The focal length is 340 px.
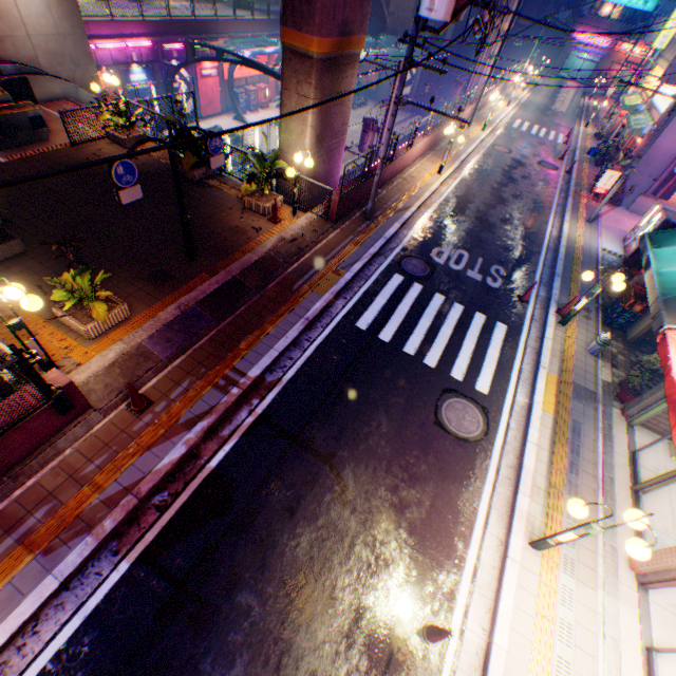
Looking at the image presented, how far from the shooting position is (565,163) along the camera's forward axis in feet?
78.6

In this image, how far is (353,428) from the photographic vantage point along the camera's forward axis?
7.77m

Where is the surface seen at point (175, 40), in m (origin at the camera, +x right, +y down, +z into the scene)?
(-12.87, -23.60, 26.83)

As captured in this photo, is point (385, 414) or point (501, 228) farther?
point (501, 228)

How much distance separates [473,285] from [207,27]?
3359cm

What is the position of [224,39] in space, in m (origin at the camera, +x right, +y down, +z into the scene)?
(-9.95, -26.14, 29.61)

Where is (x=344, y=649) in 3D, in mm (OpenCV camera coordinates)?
(107, 4860, 5281)

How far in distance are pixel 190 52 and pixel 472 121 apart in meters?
21.5

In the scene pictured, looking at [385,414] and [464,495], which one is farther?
[385,414]

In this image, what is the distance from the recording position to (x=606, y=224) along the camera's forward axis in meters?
17.5

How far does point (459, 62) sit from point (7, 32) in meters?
71.5

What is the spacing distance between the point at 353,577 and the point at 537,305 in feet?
35.0

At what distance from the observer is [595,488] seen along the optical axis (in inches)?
298

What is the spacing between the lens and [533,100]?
37.0 m

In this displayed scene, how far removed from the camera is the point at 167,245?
10.3 metres

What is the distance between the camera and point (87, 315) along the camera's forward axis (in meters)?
7.59

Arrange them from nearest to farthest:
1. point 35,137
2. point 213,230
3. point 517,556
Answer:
point 517,556
point 213,230
point 35,137

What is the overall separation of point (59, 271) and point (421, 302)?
33.9 ft

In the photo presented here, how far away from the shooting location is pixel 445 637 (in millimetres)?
5145

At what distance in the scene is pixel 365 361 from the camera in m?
9.11

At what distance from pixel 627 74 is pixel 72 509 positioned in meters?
79.8

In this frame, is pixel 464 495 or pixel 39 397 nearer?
pixel 39 397

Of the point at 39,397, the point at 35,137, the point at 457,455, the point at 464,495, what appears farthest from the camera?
the point at 35,137
